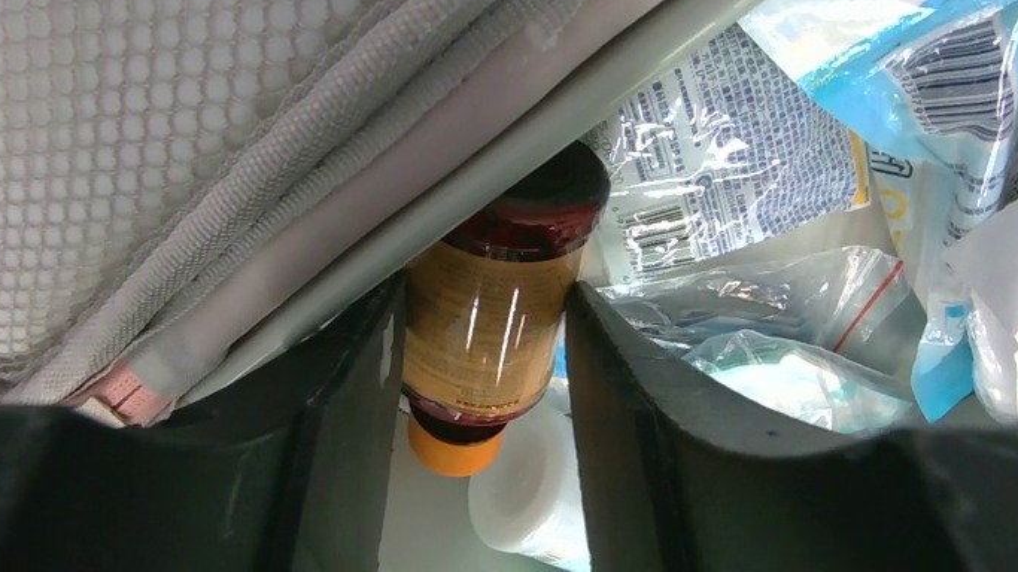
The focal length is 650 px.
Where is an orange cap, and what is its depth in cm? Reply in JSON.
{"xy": [453, 461], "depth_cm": 15.8}
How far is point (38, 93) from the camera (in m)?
0.09
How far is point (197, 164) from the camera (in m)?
0.09
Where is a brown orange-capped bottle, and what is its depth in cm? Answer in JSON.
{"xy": [494, 277], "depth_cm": 12.5}
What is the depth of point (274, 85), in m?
0.09
